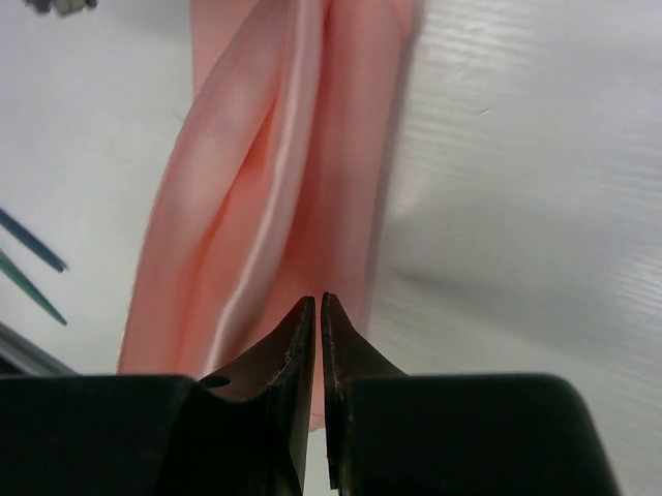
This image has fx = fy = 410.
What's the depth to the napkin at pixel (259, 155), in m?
0.145 metres
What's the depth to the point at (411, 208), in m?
0.157 metres
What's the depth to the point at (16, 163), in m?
0.274 metres
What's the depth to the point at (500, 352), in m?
0.160 metres
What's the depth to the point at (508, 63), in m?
0.126 metres
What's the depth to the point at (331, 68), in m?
0.130 metres
